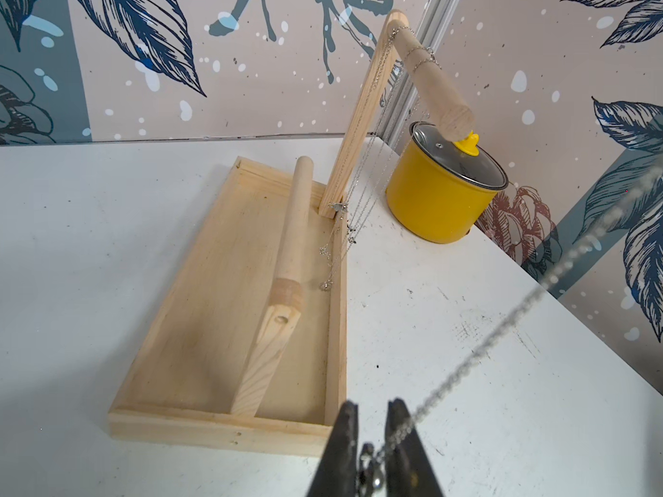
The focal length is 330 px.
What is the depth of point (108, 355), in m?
0.244
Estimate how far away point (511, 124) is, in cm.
60.8
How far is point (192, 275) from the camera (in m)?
0.302
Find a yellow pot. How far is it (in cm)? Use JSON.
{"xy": [442, 189], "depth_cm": 46.2}
